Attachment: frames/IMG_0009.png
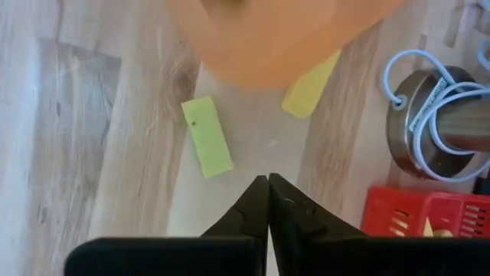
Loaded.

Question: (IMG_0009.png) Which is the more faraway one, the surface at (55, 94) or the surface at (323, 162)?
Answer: The surface at (323, 162)

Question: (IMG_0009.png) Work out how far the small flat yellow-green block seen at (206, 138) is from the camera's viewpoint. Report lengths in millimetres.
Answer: 162 mm

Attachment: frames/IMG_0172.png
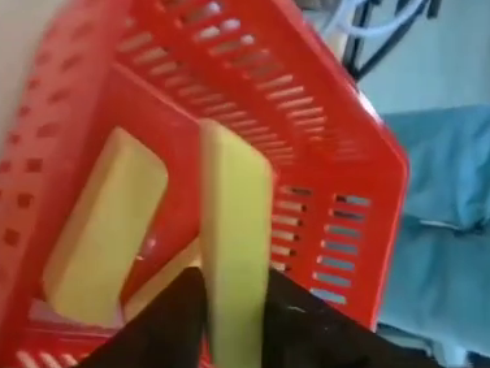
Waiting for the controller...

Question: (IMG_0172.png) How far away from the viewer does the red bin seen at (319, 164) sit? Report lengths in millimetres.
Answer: 200 mm

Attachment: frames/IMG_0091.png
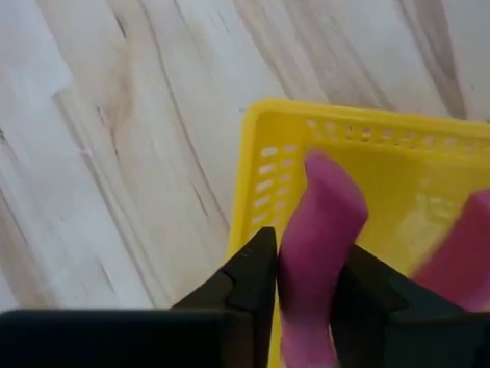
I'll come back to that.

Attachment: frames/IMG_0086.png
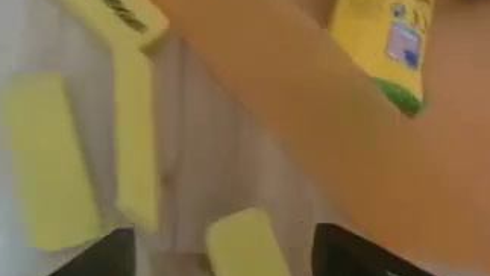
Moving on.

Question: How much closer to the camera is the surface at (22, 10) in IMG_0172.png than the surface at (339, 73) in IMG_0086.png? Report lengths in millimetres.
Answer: 66 mm

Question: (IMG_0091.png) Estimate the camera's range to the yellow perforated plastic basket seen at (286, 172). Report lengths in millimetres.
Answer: 160 mm

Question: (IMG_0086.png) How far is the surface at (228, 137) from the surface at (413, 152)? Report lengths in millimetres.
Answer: 69 mm

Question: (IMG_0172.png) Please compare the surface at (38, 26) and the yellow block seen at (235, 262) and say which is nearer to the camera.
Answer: The yellow block seen at (235, 262)

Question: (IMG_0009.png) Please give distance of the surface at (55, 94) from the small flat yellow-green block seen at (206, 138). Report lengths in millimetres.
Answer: 86 mm

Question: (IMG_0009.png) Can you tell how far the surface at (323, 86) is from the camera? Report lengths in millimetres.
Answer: 176 mm

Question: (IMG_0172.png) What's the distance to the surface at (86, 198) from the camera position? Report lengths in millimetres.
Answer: 119 mm

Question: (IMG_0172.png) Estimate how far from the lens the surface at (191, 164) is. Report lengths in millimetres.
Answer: 168 mm

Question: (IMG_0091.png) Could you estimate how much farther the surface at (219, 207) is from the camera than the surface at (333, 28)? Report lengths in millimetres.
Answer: 33 mm

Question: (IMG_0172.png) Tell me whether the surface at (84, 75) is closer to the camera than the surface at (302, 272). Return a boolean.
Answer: True

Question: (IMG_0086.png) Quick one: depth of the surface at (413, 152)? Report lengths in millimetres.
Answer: 188 mm

